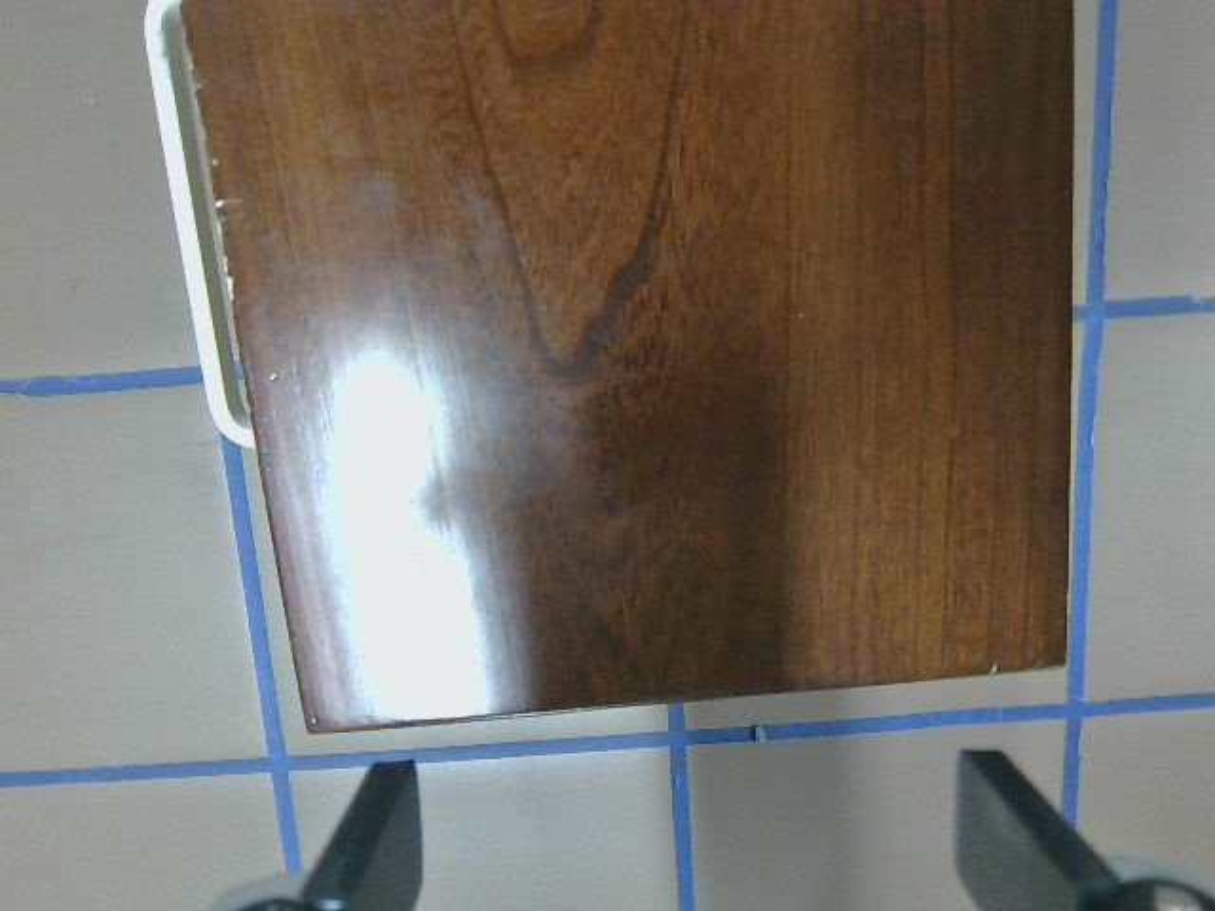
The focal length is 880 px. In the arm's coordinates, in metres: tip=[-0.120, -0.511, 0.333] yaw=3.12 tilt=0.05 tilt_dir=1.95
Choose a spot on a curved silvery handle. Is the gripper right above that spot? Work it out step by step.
Curved silvery handle: pixel (179, 114)
Going straight down, the gripper lands at: (645, 570)
Offset right in the picture ~ -0.162 m
Offset up in the picture ~ 0.159 m
Picture right, in the arm's axes = (cos(yaw), sin(yaw)) = (cos(3.12), sin(3.12)) = (-1.000, 0.022)
Picture up, in the arm's axes = (-sin(yaw), cos(yaw)) = (-0.022, -1.000)
Move = offset right * picture right + offset up * picture up = -0.162 * (-1.000, 0.022) + 0.159 * (-0.022, -1.000) = (0.159, -0.163) m
New position = tip + move = (-0.120, -0.511) + (0.159, -0.163) = (0.039, -0.674) m
Length of the move = sqrt(0.159**2 + (-0.163)**2) = 0.228 m
Lined up (within 0.02 m)? 0.228 >= 0.02, so no
